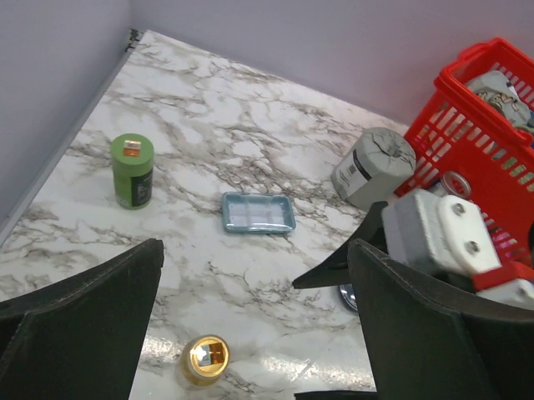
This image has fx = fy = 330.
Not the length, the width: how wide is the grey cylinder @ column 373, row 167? 9.8 cm
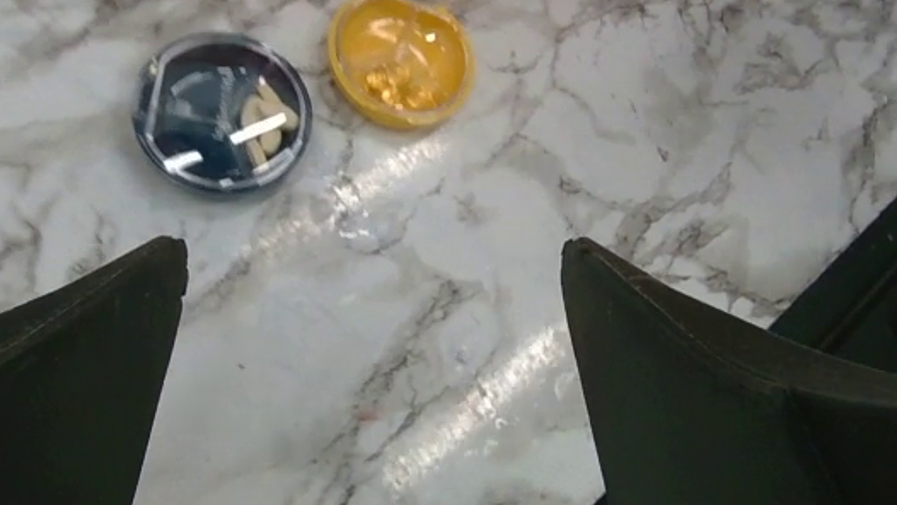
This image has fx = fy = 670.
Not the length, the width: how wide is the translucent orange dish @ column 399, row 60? 7.3 cm
